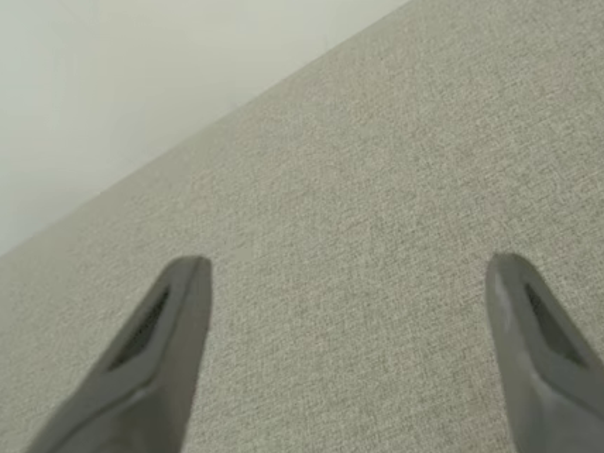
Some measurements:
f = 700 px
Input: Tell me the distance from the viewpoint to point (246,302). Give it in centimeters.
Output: Looks like 28.8 cm.
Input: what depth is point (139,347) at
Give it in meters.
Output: Estimated at 0.091 m.
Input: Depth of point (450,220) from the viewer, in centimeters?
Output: Roughly 24.8 cm.
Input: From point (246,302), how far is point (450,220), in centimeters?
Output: Somewhere around 9.2 cm.
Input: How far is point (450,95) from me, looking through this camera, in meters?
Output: Approximately 0.299 m.
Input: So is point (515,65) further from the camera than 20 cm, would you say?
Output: yep
